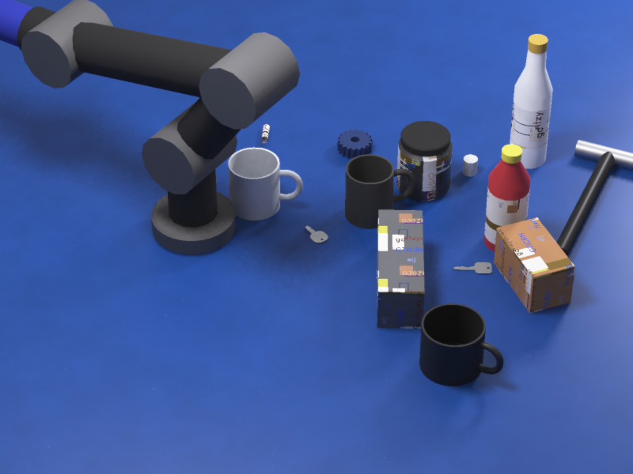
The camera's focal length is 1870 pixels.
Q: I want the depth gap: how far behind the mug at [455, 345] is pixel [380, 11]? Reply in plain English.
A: Behind the mug at [455, 345], at a greater camera distance, sits pixel [380, 11], by 0.78 meters.
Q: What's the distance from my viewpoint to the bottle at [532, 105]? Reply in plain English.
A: Relative to the camera, the bottle at [532, 105] sits at a depth of 2.94 meters.
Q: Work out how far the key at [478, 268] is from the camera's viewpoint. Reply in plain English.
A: Measured from the camera, the key at [478, 268] is 2.83 meters away.
